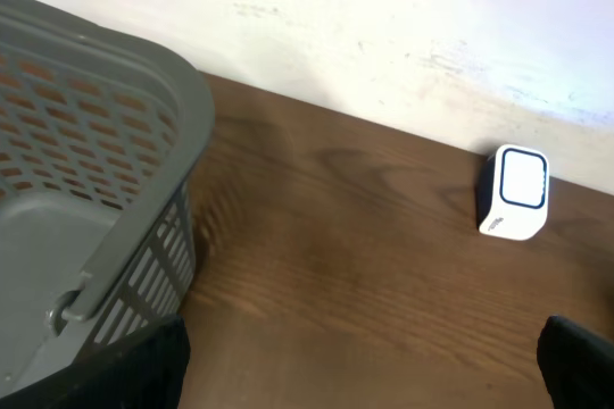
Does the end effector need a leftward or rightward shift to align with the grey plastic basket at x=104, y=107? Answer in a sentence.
It's left for the grey plastic basket at x=104, y=107.
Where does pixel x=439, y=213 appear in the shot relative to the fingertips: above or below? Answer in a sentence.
Pixel x=439, y=213 appears above the fingertips in the shot.
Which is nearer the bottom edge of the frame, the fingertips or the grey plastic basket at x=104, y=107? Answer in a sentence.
The fingertips are closer to the bottom edge than the grey plastic basket at x=104, y=107.
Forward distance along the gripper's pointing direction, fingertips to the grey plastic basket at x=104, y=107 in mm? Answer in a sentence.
The grey plastic basket at x=104, y=107 is 246 mm ahead.
